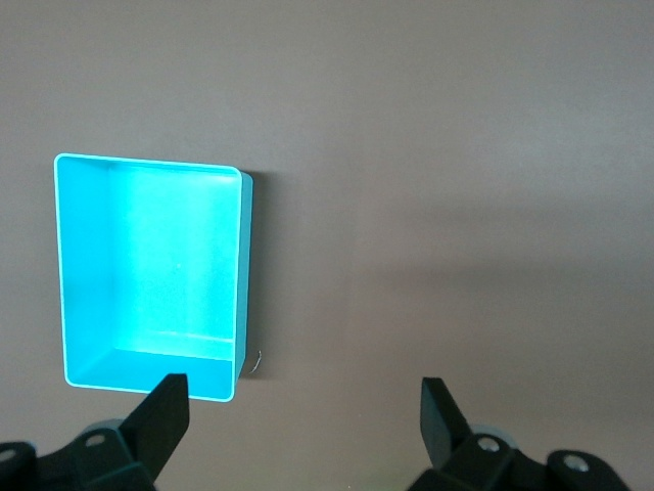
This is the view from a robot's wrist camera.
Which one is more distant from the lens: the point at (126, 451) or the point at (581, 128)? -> the point at (581, 128)
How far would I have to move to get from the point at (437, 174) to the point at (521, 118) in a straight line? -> 14.0 cm
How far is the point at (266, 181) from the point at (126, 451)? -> 51.4 cm
